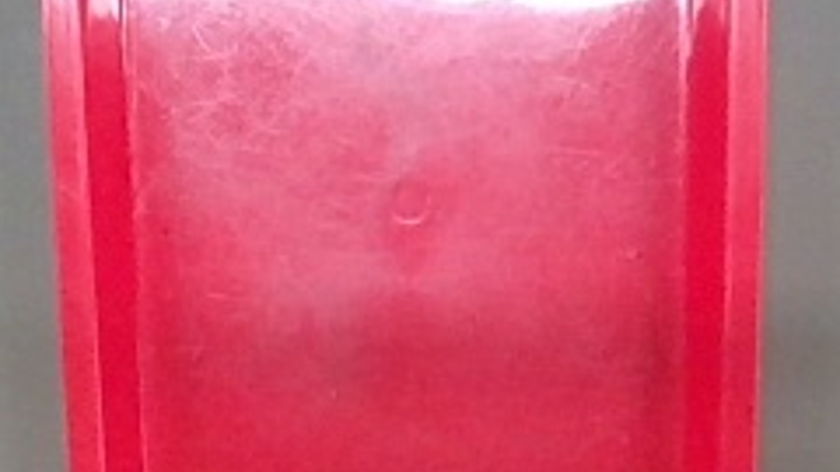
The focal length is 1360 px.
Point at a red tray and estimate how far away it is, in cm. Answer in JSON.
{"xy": [407, 92], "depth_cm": 52.6}
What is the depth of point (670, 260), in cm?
53.5
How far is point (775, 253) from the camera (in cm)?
53.4
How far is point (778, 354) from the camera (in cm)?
54.1
